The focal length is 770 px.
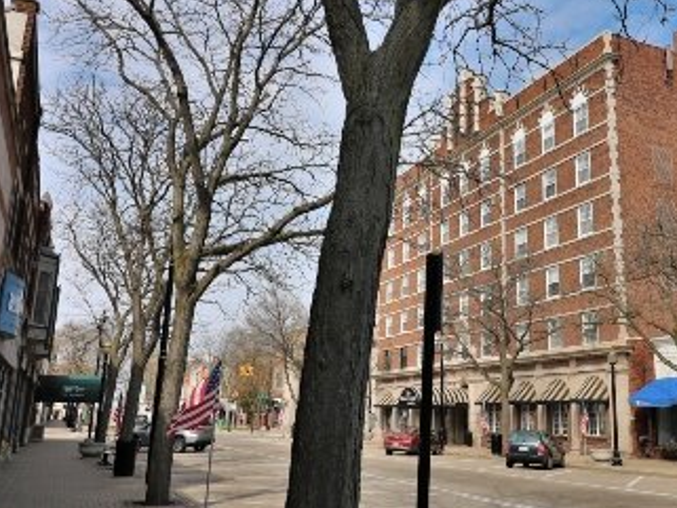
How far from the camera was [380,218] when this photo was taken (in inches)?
225

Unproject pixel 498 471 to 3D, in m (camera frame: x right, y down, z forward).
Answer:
(6.05, 8.13, 27.76)

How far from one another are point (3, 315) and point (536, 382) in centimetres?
2953

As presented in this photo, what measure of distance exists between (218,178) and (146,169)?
946 cm

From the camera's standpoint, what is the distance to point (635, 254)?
2883cm

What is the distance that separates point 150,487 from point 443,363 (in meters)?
33.6

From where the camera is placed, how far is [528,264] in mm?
40855

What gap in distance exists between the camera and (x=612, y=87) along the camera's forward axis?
37285mm

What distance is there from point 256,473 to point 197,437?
18.5m

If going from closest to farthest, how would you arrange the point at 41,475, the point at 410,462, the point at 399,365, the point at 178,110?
the point at 178,110, the point at 41,475, the point at 410,462, the point at 399,365

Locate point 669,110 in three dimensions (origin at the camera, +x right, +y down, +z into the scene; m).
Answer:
(17.48, -7.55, 38.76)

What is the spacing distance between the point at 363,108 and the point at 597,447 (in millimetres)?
34111

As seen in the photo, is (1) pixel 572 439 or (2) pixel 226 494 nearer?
(2) pixel 226 494

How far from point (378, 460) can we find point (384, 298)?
2887cm

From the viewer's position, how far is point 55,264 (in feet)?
97.8

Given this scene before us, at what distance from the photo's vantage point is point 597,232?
37.0m

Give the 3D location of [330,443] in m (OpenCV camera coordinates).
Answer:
(-0.04, 1.32, 5.29)

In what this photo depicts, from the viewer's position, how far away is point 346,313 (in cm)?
549

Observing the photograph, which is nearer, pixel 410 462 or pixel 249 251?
pixel 249 251

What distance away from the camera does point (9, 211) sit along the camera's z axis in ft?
60.4

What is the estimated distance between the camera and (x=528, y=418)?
4154 cm

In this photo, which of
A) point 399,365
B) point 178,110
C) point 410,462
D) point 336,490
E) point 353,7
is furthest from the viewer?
point 399,365
